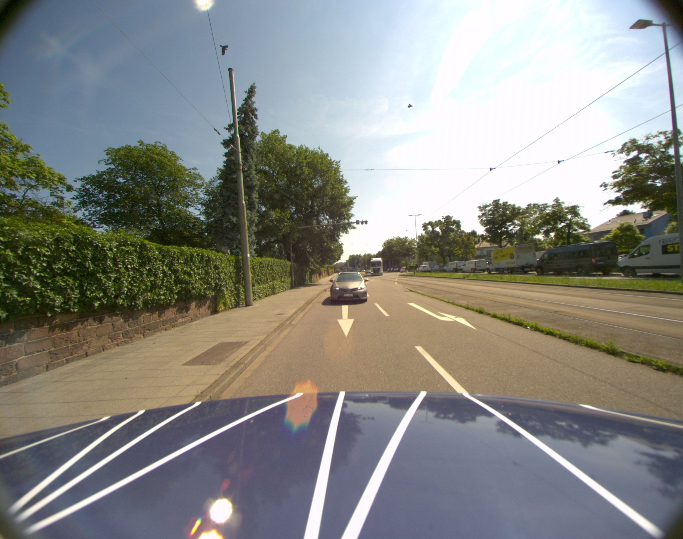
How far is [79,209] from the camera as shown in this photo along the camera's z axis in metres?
14.0

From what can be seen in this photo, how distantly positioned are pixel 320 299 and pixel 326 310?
441 cm

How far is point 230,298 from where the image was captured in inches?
390

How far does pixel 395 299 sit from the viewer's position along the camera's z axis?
1286cm

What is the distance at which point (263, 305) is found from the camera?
11661 millimetres

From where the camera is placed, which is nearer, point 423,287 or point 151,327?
point 151,327

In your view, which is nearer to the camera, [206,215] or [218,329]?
[218,329]

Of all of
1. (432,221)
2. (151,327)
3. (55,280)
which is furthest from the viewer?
(432,221)

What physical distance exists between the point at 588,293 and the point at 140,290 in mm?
16305

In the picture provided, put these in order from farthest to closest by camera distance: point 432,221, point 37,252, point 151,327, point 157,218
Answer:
point 432,221 > point 157,218 > point 151,327 > point 37,252

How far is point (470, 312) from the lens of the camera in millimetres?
8308

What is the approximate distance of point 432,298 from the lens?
12.3 m

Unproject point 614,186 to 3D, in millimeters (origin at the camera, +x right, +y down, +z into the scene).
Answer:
(18379, -5760, 16220)

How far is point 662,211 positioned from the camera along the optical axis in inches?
627

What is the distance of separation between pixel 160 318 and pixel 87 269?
241 cm

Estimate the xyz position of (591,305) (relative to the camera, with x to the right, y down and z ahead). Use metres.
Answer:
(8.34, 1.13, 8.05)

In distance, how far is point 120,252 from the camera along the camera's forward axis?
4.90 meters

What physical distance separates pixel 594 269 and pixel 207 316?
85.7 ft

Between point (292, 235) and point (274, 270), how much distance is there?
638 centimetres

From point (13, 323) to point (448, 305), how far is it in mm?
11370

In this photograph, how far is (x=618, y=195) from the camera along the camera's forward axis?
15725 mm

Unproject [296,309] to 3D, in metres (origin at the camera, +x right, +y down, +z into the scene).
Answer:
(-2.00, 1.60, 10.33)
